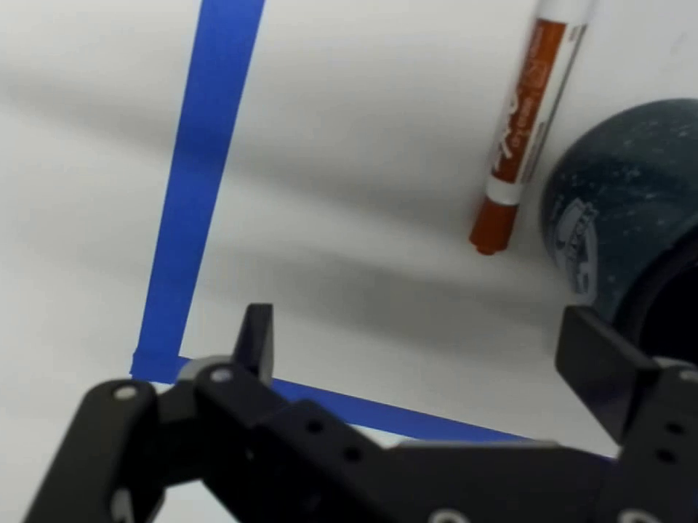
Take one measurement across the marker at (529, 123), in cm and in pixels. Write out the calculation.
Physical span ≈ 2.0 cm
Endpoints: (503, 114), (547, 130)
Apparent span = √((547 − 503)² + (130 − 114)²) = 47 px
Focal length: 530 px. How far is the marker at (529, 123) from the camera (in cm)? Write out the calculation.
Depth = focal length × physical span / apparent span = 530 × 2.0 / 47 = 22.6 cm
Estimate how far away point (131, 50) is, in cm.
21.3
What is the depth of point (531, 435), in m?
0.343
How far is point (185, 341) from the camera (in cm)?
29.9
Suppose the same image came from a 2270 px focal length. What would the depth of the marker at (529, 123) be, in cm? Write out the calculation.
Depth = focal length × physical span / apparent span = 2270 × 2.0 / 47 = 96.6 cm
